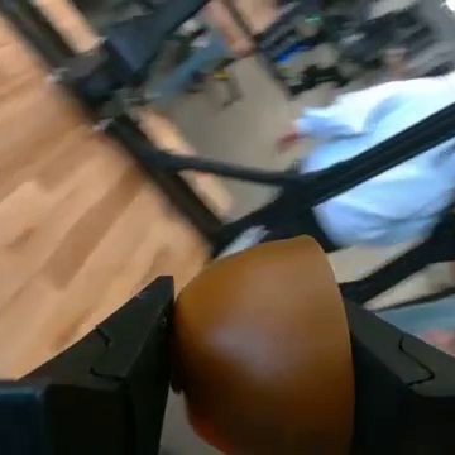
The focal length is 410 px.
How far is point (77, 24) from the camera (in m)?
0.786
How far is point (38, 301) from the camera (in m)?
0.497
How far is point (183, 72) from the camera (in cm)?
166.6
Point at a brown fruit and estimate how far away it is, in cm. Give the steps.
Position in the image: (263, 340)
Edge pixels: (173, 345), (350, 345)
Size in the image = 350 − 173 = 177 px
Actual size ≈ 3.7 cm
Depth = focal length × actual size / size in the image = 410 × 3.7 / 177 = 8.6 cm
